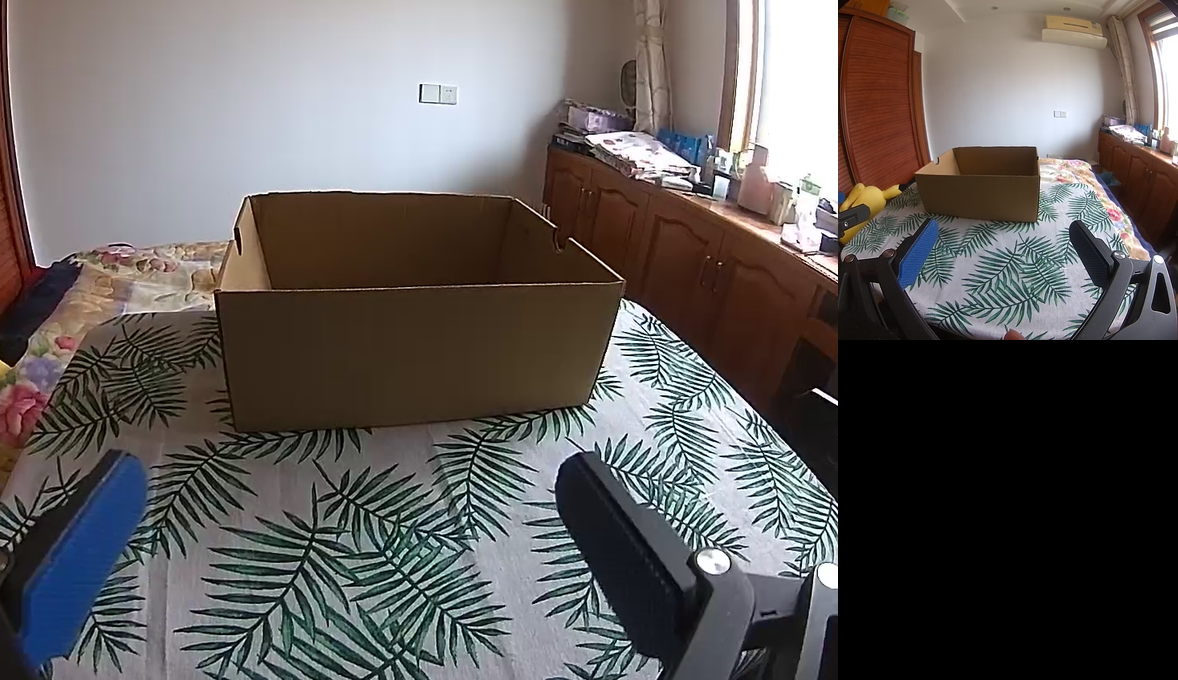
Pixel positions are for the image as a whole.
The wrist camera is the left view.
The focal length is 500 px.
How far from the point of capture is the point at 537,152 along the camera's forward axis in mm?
2250

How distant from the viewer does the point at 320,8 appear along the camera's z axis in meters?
1.655

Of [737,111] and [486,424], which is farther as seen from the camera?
[737,111]

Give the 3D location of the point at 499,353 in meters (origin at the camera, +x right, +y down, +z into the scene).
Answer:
(0.060, 0.010, 0.368)

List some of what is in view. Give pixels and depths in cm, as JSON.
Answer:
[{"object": "leaf-print cloth", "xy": [342, 584], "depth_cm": 25.9}, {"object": "open brown cardboard box", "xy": [414, 343], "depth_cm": 34.4}]

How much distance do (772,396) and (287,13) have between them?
2.206 m

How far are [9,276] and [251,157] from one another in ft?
4.093

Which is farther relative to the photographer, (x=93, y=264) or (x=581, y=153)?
(x=581, y=153)

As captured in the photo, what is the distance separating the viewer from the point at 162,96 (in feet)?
5.435

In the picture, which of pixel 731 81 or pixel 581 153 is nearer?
pixel 731 81

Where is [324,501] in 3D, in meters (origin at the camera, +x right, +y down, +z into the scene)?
(-0.060, 0.108, 0.312)

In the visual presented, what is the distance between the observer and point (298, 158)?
6.497 ft

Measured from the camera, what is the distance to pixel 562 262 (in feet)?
1.490

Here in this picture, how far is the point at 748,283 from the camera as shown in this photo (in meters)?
1.245

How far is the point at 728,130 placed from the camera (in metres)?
1.574

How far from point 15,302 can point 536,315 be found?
114.4 cm

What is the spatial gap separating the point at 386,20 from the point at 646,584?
85.78 inches

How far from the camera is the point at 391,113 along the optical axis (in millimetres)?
1982
